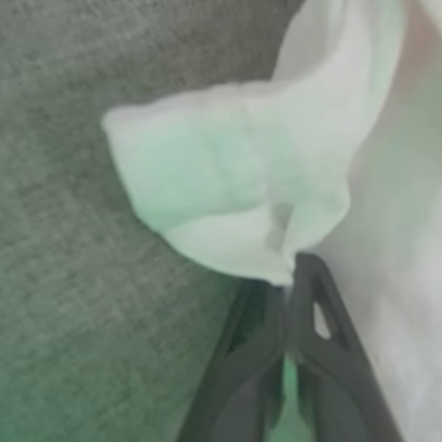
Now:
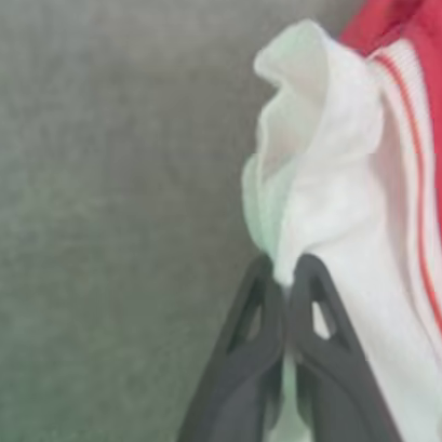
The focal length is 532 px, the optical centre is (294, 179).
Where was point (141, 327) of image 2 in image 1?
[87, 81]
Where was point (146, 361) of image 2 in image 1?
[104, 137]
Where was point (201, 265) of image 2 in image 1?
out of view
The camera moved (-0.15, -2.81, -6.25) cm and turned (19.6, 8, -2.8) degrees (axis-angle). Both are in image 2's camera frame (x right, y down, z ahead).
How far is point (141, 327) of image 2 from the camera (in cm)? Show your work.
Match in image 1: (87, 81)
Lens distortion: small
Without the rotation = (87, 81) rotated by (-19.6, -8, 2.8) degrees = (-2, 252)
Disparity in x = -2 - 141 = -143 px
Pixels from centre = -2 - 294 = -296 px
Depth = (focal length * move right - pixels from centre * move ahead) / disparity = (532 * (-0.15) - (-296) * (-6.25)) / (-143) = (-79.8 - 1850) / (-143) = -1929.8 / (-143) = 13.5 cm
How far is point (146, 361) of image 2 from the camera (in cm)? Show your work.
Match in image 1: (104, 137)
Lens distortion: small
Without the rotation = (104, 137) rotated by (-19.6, -8, 2.8) degrees = (5, 314)
Disparity in x = 5 - 146 = -141 px
Pixels from centre = 5 - 294 = -289 px
Depth = (focal length * move right - pixels from centre * move ahead) / disparity = (532 * (-0.15) - (-289) * (-6.25)) / (-141) = (-79.8 - 1806.25) / (-141) = -1886.05 / (-141) = 13.4 cm
